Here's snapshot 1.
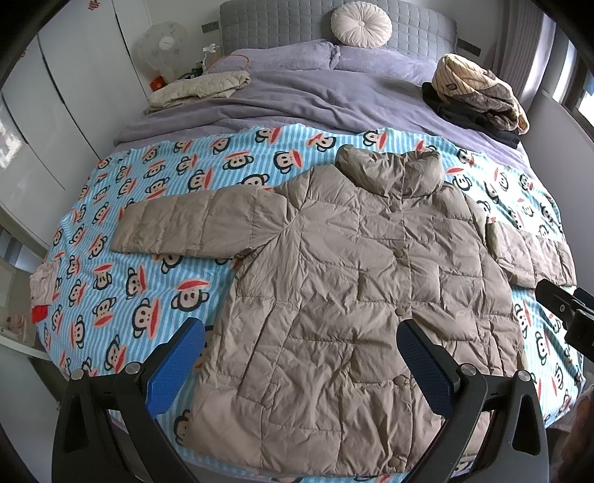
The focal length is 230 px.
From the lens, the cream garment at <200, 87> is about 67.4 centimeters away.
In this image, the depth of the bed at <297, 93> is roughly 67.7 centimeters.
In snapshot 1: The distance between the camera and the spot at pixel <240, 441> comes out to 21.3 centimeters.
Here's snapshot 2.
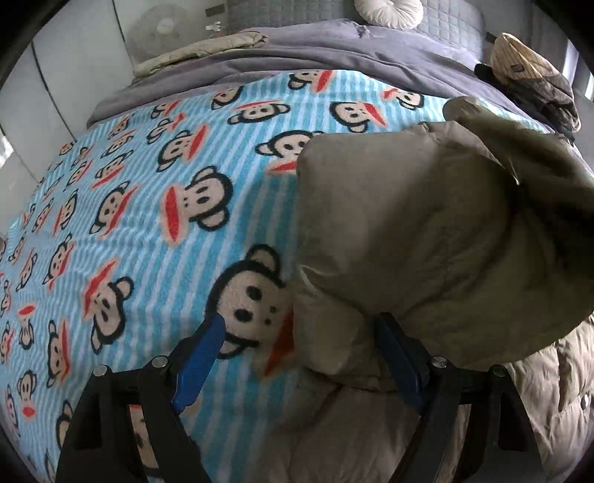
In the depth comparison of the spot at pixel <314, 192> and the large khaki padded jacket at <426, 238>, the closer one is the large khaki padded jacket at <426, 238>.
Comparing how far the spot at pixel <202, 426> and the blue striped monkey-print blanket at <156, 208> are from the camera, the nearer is the spot at pixel <202, 426>.
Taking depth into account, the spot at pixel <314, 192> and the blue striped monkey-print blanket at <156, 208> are 16.7 centimeters apart.
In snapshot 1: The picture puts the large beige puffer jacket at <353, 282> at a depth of 34.5 centimeters.
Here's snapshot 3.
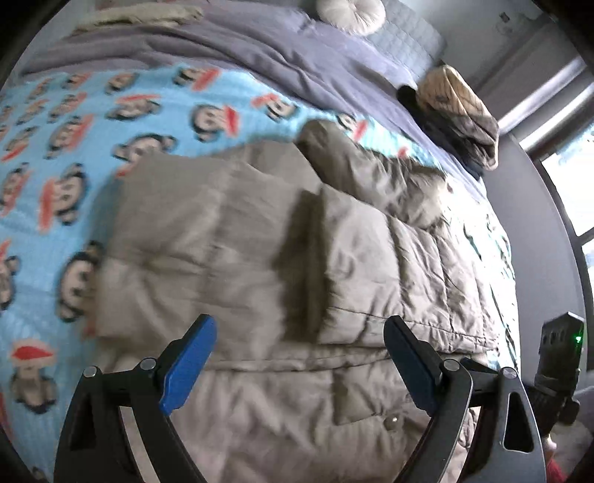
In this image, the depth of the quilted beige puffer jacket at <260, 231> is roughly 19.4 centimeters.
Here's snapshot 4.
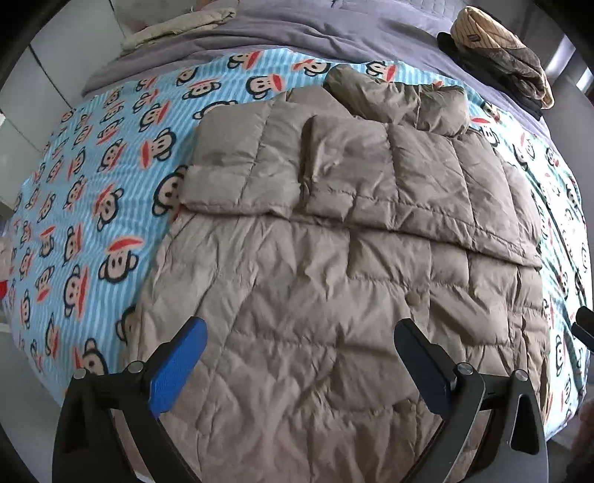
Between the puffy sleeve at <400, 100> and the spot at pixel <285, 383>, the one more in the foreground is the spot at pixel <285, 383>.
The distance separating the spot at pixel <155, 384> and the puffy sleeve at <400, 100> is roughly 37.4 centimeters.
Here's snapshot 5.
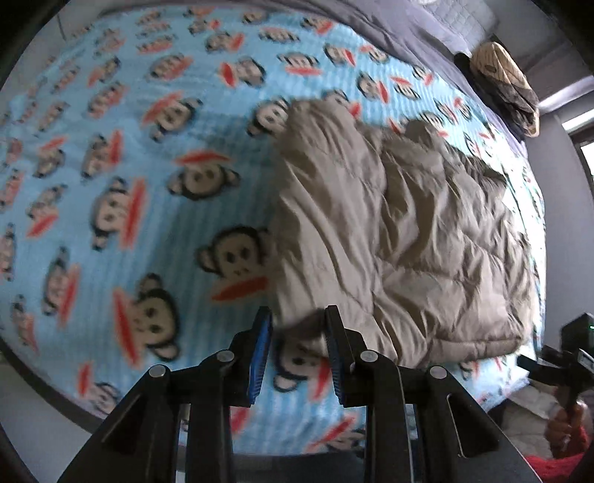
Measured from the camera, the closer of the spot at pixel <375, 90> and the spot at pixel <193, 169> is the spot at pixel <193, 169>.
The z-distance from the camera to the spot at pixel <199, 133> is 23.0 centimeters.
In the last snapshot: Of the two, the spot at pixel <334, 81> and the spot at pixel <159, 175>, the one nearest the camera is the spot at pixel <159, 175>.
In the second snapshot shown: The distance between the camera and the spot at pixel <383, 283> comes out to 11.7 centimeters.
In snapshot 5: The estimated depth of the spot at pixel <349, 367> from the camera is 7.2 centimeters.
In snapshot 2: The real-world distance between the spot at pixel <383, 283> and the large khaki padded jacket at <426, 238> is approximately 3.7 centimeters.
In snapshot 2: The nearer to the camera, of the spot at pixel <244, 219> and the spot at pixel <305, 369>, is the spot at pixel <305, 369>.
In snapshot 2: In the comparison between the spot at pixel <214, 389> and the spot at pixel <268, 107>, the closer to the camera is the spot at pixel <214, 389>.
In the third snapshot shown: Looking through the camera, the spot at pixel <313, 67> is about 41.9 centimeters away.
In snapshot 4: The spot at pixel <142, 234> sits 25.2 centimeters from the camera.
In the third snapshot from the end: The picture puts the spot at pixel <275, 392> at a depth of 14.9 centimeters.
